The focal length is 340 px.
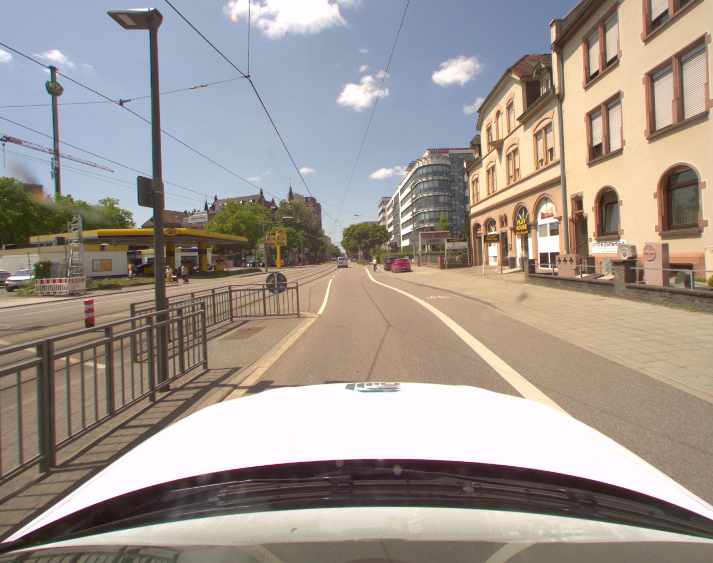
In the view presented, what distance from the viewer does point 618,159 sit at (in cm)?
1222

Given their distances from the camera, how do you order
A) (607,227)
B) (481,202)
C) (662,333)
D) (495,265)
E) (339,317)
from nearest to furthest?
(662,333), (339,317), (607,227), (495,265), (481,202)

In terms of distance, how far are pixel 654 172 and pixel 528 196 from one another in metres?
9.10

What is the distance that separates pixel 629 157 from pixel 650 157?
0.93 meters

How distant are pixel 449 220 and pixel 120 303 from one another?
199 ft

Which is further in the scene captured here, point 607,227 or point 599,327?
point 607,227

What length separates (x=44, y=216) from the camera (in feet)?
211

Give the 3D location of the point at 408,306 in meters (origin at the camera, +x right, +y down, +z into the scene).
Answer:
(1.61, 0.71, 10.18)

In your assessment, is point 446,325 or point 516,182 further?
point 516,182

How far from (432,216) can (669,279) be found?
59.5 m

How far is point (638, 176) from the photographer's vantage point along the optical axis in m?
11.4

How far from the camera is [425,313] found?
8.82m

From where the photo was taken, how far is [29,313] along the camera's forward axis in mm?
12542

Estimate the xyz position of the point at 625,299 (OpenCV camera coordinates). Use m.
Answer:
(7.00, 0.47, 8.50)

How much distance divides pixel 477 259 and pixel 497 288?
19144mm

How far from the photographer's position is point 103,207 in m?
72.5

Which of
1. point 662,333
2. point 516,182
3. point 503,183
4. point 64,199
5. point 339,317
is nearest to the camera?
point 662,333

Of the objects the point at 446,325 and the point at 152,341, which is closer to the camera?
the point at 152,341

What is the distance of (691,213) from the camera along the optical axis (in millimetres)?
10256

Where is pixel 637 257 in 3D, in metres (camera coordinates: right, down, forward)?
(9.06, -0.77, 10.41)

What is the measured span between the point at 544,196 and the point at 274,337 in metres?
17.6

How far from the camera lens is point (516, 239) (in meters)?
22.1

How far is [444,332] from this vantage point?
673cm
